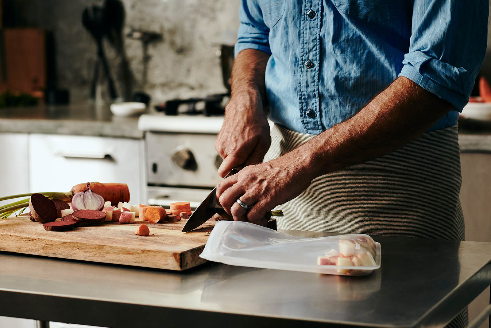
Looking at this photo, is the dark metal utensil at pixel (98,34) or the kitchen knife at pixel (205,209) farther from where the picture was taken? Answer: The dark metal utensil.
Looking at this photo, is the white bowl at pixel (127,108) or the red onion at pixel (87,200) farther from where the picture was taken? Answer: The white bowl.
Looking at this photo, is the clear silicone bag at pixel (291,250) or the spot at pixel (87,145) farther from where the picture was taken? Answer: The spot at pixel (87,145).
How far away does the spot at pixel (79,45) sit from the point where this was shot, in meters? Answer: About 3.033 m.
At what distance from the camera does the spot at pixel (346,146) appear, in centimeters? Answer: About 133.0 cm.
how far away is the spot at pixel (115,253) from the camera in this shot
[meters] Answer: About 1.206 m.
